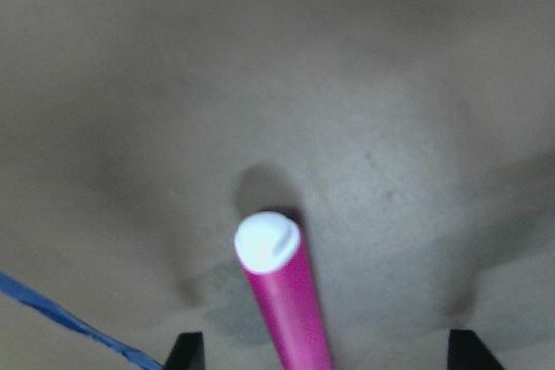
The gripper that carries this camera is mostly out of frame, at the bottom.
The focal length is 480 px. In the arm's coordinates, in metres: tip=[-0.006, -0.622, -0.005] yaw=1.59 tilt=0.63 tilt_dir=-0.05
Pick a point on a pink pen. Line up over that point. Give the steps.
Pink pen: at (269, 242)
Where the gripper would land: (325, 353)
Gap right in the picture ~ -0.015 m
Gap up in the picture ~ 0.069 m
Picture right, in the arm's axes = (cos(yaw), sin(yaw)) = (cos(1.59), sin(1.59)) = (-0.019, 1.000)
Picture up, in the arm's axes = (-sin(yaw), cos(yaw)) = (-1.000, -0.019)
Move = gap right * picture right + gap up * picture up = -0.015 * (-0.019, 1.000) + 0.069 * (-1.000, -0.019) = (-0.069, -0.016) m
Goal = tip + move = (-0.006, -0.622) + (-0.069, -0.016) = (-0.075, -0.638) m
Distance to move = sqrt((-0.069)**2 + (-0.016)**2) = 0.071 m
Lined up before the move (within 0.02 m)? 0.071 >= 0.02, so no
